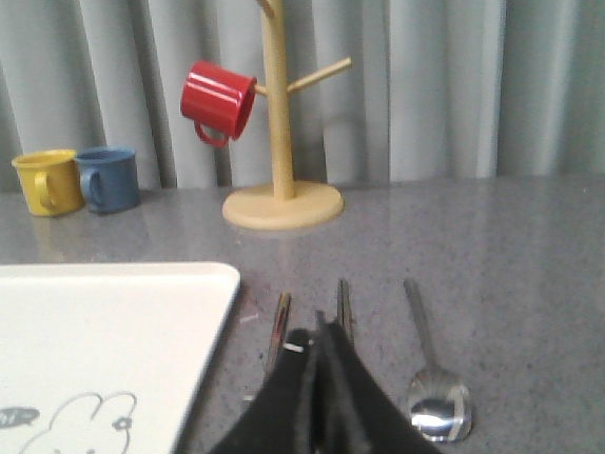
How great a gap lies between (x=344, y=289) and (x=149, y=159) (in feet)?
1.343

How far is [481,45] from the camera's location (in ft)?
2.125

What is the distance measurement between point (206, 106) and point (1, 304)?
279 mm

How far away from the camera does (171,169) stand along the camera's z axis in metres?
0.749

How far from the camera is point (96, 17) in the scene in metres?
0.660

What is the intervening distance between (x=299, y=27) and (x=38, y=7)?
13.26 inches

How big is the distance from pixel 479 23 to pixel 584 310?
15.72 inches

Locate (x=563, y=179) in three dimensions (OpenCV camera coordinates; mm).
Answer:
(350, -64, 697)

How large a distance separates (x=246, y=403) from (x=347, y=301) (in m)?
0.135

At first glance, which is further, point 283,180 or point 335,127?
point 335,127

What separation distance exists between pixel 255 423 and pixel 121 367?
1.018ft

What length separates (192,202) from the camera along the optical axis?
2.254 feet

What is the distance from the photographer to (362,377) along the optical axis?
0.090m

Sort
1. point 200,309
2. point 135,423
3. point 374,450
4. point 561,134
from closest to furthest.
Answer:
point 374,450, point 135,423, point 200,309, point 561,134

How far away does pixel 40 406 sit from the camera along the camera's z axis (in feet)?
1.067

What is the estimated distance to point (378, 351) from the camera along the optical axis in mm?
359

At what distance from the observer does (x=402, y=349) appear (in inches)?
14.11

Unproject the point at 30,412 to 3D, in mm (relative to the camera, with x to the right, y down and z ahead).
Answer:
(-166, 113, 321)

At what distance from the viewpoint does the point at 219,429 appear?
0.983ft

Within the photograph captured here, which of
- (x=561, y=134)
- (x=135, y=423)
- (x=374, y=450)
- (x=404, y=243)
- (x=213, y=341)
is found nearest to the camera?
(x=374, y=450)

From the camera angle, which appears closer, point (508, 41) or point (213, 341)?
point (213, 341)

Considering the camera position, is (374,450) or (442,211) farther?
(442,211)

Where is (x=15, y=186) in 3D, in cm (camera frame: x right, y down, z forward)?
(-42.2, -5.9, 77.5)
